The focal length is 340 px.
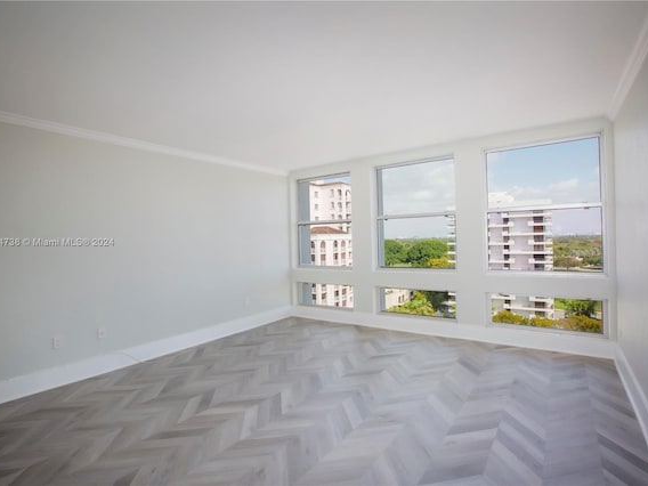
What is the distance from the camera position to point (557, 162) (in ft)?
13.1

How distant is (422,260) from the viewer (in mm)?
5008

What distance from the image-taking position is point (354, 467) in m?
2.08

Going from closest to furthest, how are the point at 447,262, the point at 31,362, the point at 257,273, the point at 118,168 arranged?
the point at 31,362 → the point at 118,168 → the point at 447,262 → the point at 257,273

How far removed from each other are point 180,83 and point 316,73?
3.54 ft

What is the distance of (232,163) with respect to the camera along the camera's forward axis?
208 inches

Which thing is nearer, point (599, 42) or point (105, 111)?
point (599, 42)

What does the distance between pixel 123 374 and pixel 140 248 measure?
1445 mm

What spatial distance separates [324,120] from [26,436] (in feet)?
11.9

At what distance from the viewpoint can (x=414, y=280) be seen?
4.98 metres

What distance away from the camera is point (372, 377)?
3378 mm

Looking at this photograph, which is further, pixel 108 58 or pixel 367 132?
pixel 367 132

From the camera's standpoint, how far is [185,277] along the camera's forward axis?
4.66 meters

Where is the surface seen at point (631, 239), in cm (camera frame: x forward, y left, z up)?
(277, -256, 3)

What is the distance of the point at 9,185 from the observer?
10.7ft

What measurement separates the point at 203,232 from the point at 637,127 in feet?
15.6

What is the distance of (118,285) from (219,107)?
2386 mm

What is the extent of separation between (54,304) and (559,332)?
555 centimetres

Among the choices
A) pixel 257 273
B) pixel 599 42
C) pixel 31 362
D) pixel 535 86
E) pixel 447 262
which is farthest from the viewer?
pixel 257 273

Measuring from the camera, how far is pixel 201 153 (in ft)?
15.8

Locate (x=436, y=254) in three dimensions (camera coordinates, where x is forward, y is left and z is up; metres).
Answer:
(4.87, -1.62, -0.17)

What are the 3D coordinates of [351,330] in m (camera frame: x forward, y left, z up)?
(5.15, -0.43, -1.32)

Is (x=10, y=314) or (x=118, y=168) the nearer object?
(x=10, y=314)
